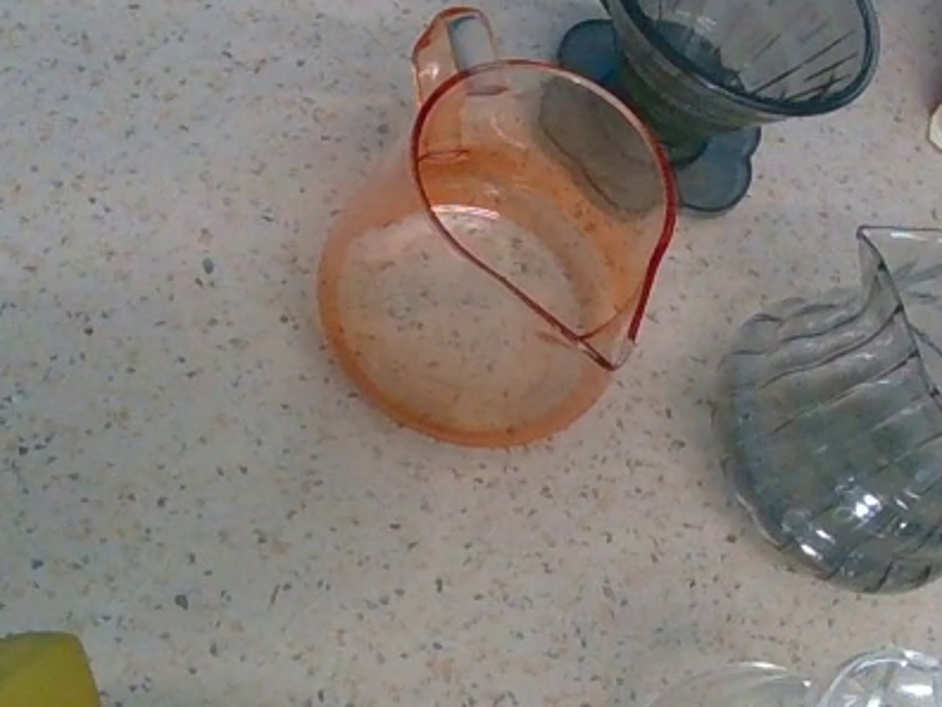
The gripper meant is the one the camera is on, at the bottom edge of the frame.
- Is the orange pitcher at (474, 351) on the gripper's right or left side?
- Confirmed: left.
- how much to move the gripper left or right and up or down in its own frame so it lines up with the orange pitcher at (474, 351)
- The gripper should go 0.026m to the left and 0.071m down.
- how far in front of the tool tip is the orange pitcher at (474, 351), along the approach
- Roughly 0.213m ahead of the tips.
